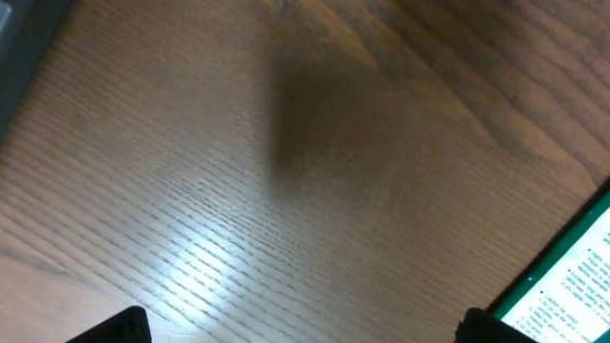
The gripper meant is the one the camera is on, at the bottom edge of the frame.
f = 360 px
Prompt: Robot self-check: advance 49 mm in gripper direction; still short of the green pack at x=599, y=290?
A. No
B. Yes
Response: B

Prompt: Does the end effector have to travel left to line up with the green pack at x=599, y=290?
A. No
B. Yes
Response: A

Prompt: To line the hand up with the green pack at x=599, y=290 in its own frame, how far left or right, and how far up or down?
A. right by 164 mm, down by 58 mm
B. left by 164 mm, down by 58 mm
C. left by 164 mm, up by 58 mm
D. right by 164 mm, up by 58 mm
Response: A

